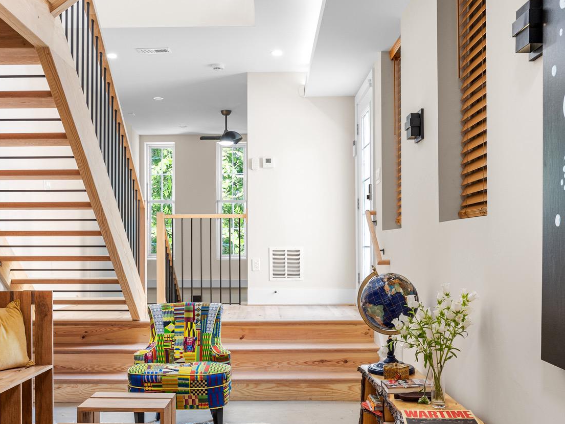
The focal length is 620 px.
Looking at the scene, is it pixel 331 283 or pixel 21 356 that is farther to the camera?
pixel 331 283

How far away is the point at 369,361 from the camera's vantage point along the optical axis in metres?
5.01

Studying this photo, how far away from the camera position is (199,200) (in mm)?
10683

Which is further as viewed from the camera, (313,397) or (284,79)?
(284,79)

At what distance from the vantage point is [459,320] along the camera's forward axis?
8.70 feet

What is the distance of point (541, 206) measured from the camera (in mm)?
2109

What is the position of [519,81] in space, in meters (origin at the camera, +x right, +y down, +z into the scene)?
(0.87, -0.48, 2.35)

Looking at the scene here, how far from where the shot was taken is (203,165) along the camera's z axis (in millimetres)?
10751

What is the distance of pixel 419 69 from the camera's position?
3.81 metres

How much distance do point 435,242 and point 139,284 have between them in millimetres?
2927

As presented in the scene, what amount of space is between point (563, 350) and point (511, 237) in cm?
61

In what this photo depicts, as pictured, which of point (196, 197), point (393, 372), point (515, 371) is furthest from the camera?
point (196, 197)

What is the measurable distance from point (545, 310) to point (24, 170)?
3.34 m

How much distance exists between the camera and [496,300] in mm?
2520

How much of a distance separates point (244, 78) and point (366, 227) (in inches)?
90.5

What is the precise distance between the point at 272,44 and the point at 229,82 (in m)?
1.42

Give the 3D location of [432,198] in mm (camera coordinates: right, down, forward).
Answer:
(834, -70, 3483)

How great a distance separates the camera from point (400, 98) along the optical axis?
5.12m

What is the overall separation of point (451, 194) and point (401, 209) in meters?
1.23

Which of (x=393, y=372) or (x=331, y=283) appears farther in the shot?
(x=331, y=283)

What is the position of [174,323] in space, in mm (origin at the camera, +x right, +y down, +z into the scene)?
(-759, 780, 4237)

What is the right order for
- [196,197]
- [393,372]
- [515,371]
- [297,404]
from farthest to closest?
[196,197], [297,404], [393,372], [515,371]

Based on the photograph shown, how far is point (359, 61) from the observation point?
5.62 m
